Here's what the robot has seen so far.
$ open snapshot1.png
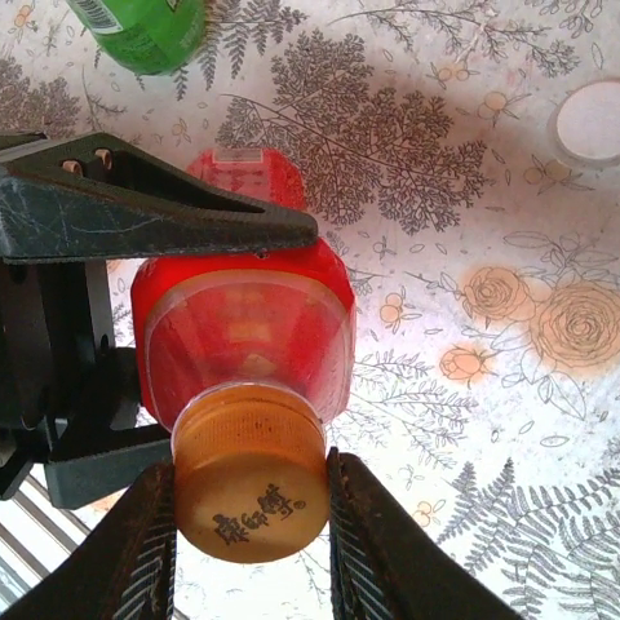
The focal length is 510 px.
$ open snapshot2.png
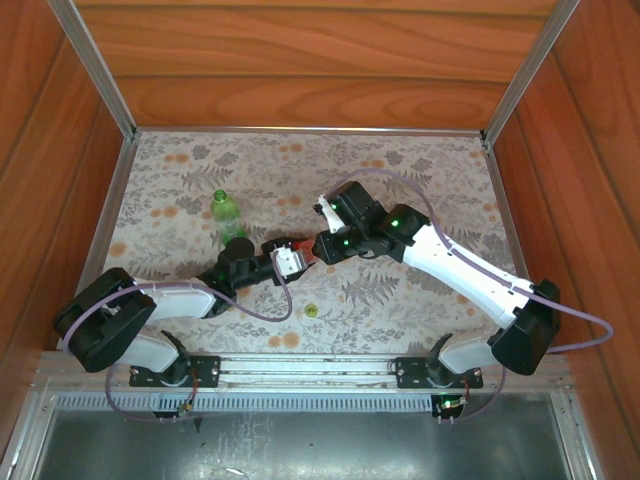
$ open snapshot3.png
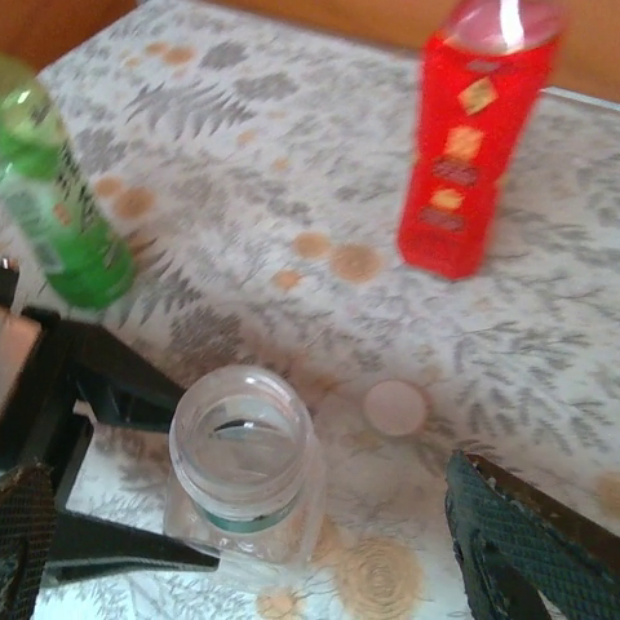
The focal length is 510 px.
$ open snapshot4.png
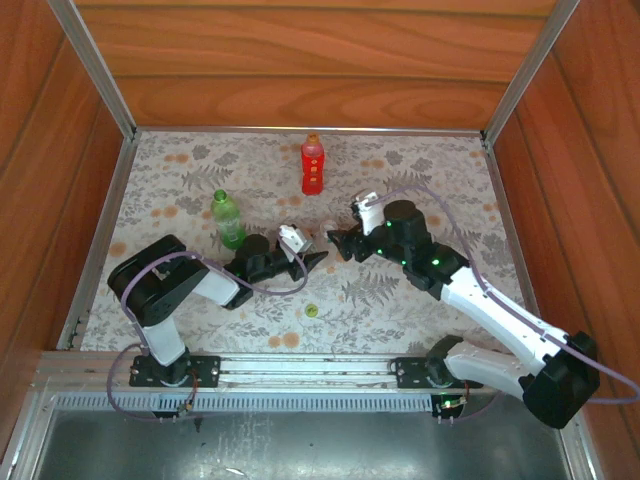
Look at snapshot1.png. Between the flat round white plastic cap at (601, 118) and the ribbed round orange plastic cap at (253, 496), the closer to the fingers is the ribbed round orange plastic cap.
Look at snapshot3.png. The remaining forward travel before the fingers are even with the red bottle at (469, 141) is 220 millimetres.
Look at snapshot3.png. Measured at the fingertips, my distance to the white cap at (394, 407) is 248 millimetres.
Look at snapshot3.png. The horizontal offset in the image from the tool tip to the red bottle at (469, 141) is 125 millimetres to the right.
